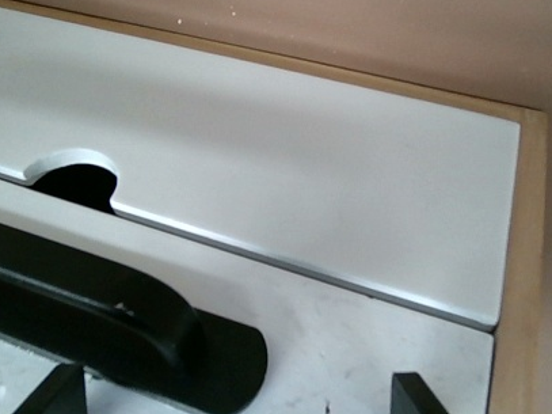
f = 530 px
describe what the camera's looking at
Two pale flat panels sit side by side in a wood-coloured frame, with a brownish surface behind. The nearer panel has a black handle on it, and the farther one has a rounded cutout in its edge. Two dark tips, probably the gripper's, poke in at the bottom.
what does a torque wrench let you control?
how tightly a fastener is turned
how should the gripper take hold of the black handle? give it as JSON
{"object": "black handle", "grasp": "close the jaws across the raised bar", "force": "firm but moderate", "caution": "keep the fingertips from scraping the panel"}
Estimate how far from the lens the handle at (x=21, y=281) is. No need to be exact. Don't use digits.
one hundred forty-four millimetres
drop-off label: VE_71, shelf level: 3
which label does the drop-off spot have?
The drop-off label is VE_71.
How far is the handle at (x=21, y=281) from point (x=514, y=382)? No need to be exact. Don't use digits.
one hundred forty-four millimetres
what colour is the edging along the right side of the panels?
light wood brown
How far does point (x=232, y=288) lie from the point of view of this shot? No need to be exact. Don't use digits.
one hundred seventy-four millimetres
